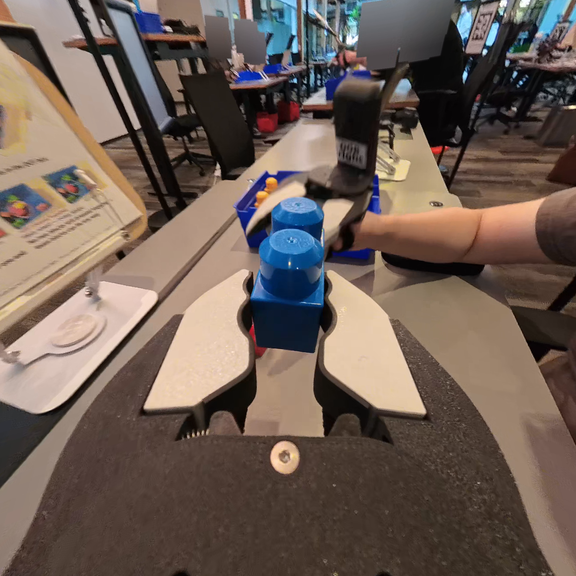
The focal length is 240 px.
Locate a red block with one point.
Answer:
(258, 349)

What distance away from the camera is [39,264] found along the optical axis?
27.0cm

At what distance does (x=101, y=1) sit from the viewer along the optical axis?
58.4 centimetres

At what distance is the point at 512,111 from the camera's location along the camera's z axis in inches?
158.53

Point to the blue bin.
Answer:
(249, 202)

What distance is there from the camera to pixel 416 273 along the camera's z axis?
46.5 cm

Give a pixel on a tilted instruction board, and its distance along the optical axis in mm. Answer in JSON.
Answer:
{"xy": [56, 193], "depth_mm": 292}

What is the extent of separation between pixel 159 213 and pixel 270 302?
2.419 m

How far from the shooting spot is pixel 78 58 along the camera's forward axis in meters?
3.734

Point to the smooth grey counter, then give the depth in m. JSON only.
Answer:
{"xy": [442, 327], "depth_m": 0.374}

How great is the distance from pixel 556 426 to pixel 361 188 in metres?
0.345

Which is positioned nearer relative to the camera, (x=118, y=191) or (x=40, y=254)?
(x=40, y=254)

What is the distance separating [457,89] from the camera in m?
1.659

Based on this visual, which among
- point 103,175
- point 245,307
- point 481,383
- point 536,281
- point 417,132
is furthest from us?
point 536,281

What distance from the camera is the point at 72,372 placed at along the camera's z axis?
1.125 ft

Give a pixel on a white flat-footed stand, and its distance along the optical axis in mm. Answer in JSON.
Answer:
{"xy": [74, 339], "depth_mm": 373}

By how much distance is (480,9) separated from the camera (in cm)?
185.9

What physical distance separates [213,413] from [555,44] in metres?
5.673

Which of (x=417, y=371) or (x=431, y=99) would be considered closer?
(x=417, y=371)

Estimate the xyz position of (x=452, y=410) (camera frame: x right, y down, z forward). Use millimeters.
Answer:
(43, 32, 63)

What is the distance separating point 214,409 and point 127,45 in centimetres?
102.4

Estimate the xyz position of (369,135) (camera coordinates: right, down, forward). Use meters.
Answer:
(0.083, -0.155, 0.247)

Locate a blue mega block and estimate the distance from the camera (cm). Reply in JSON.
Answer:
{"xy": [288, 299], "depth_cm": 10.0}
